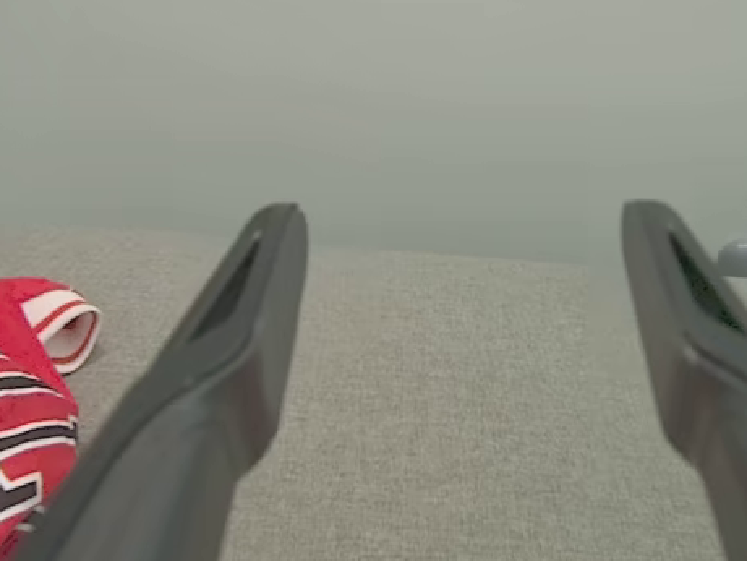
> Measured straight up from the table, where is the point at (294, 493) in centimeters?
0.0 centimeters
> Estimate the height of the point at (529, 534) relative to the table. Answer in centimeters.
0.0 centimeters
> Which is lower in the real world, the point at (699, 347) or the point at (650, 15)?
the point at (650, 15)
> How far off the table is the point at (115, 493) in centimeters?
15.7 centimeters
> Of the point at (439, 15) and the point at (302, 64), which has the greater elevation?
the point at (439, 15)
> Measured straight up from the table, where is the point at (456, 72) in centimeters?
2.6 centimeters
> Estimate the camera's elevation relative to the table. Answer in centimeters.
21.1 centimeters
